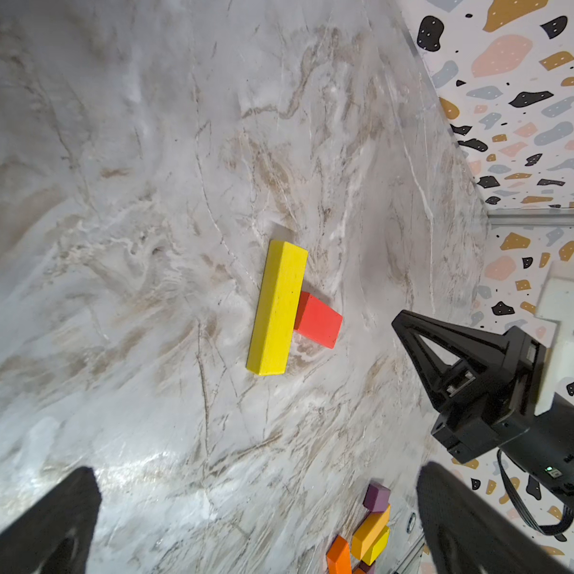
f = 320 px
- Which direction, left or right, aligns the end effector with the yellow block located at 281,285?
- Right.
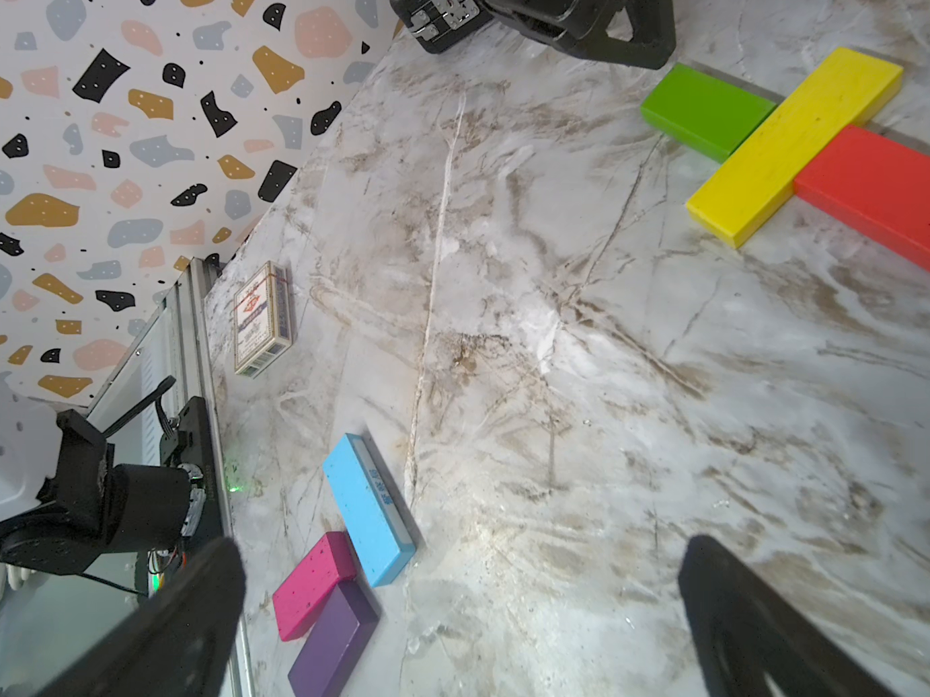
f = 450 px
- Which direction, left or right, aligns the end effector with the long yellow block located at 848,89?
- Right.
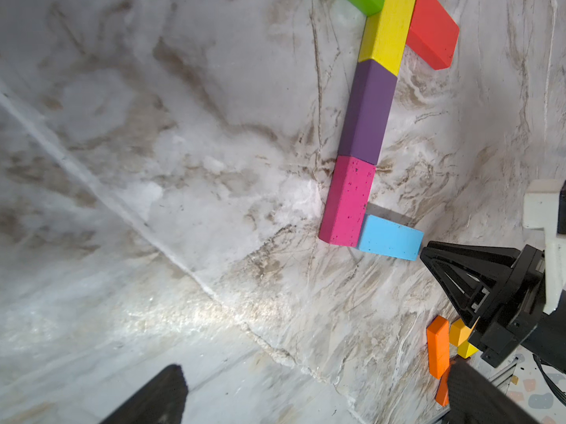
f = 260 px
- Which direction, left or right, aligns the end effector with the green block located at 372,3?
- Right.
